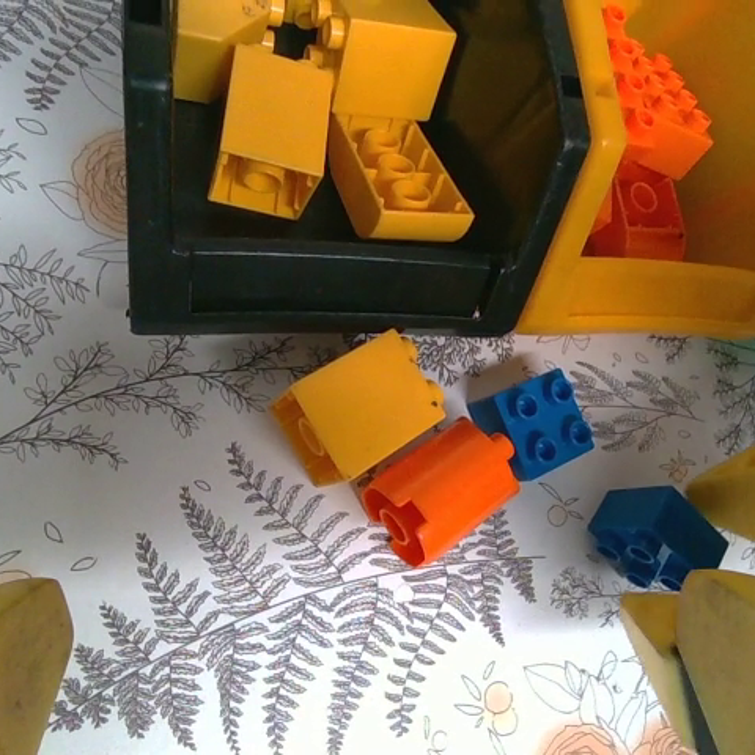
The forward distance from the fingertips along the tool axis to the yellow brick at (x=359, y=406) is 3 inches.
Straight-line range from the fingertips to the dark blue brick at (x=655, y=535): 6 inches.
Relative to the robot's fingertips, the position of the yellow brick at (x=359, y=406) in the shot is higher.
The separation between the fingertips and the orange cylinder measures 4 inches.
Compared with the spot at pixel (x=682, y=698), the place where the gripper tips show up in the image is higher.
